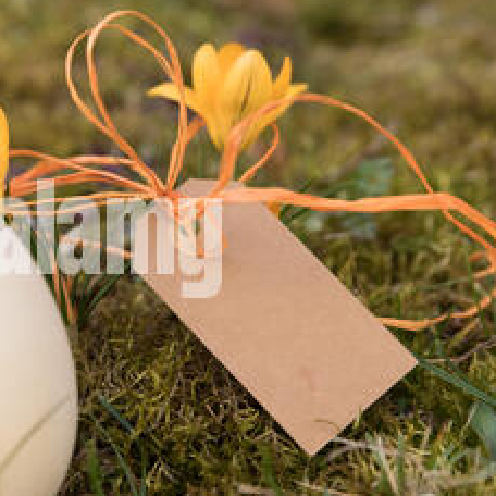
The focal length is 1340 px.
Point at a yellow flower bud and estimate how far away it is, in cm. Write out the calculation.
Pixel: (233, 90)
Endpoints: (151, 90), (303, 90)
Apparent size = 303 - 151 = 152 px
Actual size ≈ 4.1 cm
Distance from the camera = focal length · actual size / apparent size = 1340 · 4.1 / 152 = 36.1 cm
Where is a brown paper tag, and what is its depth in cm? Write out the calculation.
Pixel: (277, 320)
Endpoints: (151, 209), (370, 403)
Apparent size = √((370 - 151)² + (403 - 209)²) = 293 px
Actual size ≈ 7.4 cm
Distance from the camera = focal length · actual size / apparent size = 1340 · 7.4 / 293 = 33.8 cm
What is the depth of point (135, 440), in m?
0.341
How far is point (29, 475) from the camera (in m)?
0.305
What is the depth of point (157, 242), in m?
0.341
